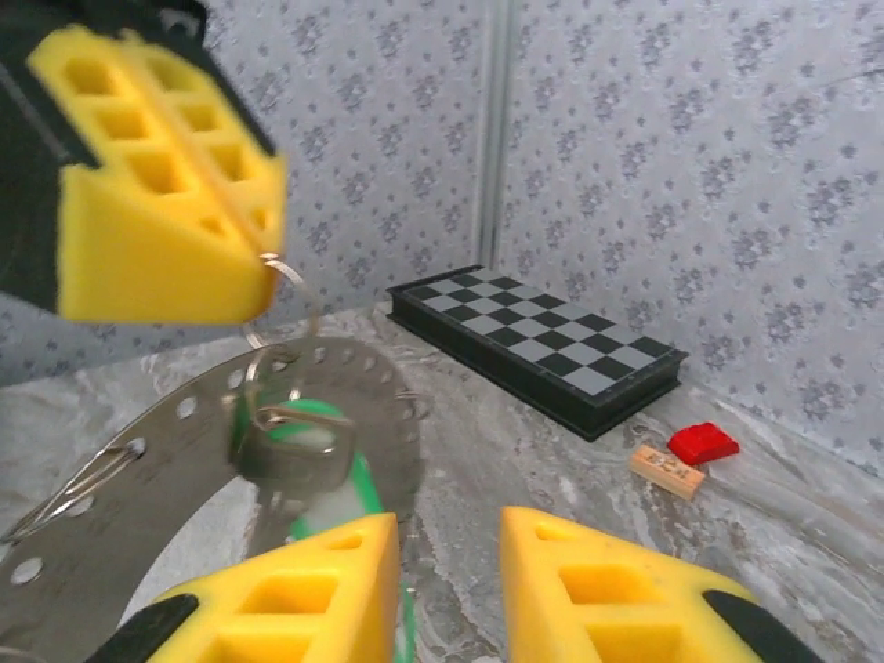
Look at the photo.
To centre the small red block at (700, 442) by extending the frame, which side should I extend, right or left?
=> right
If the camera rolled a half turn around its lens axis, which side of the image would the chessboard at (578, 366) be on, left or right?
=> left
